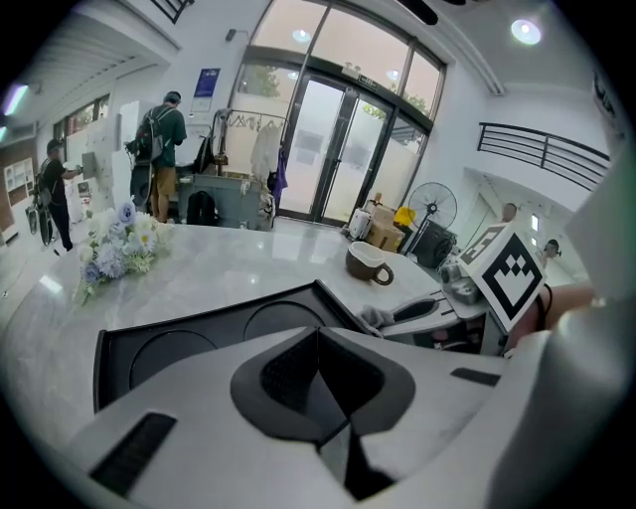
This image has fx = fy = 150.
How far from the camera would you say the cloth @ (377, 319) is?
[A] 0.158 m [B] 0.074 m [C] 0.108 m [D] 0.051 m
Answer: A
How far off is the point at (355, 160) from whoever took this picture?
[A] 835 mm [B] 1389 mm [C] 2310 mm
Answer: C
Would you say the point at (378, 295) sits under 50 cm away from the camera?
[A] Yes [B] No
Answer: A
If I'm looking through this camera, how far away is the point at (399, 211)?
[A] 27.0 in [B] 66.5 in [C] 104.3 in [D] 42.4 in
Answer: C
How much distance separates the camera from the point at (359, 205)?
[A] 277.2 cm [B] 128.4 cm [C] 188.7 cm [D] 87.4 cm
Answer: A
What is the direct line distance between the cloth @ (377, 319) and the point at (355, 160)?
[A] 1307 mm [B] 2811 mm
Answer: B
